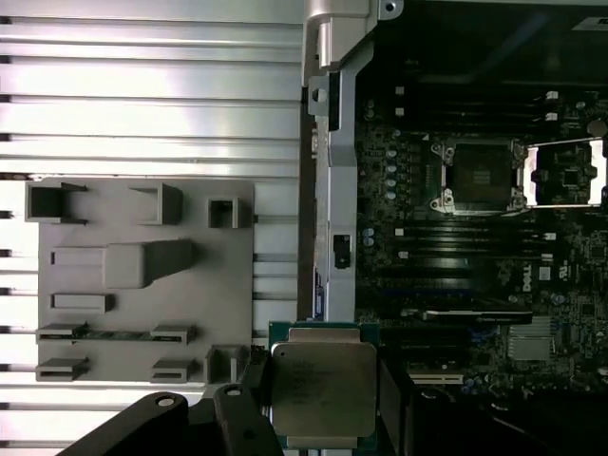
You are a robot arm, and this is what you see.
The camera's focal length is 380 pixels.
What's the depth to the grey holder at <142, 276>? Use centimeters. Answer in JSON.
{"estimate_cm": 24.3}
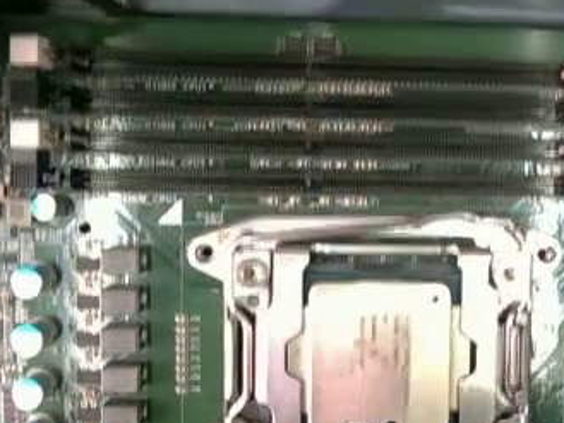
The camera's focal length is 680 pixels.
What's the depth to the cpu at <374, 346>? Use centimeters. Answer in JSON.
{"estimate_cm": 18.1}
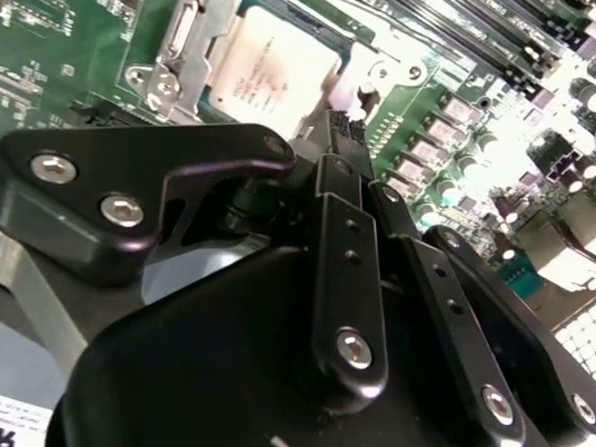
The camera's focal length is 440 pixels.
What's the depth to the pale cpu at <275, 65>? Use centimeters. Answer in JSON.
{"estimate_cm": 16.6}
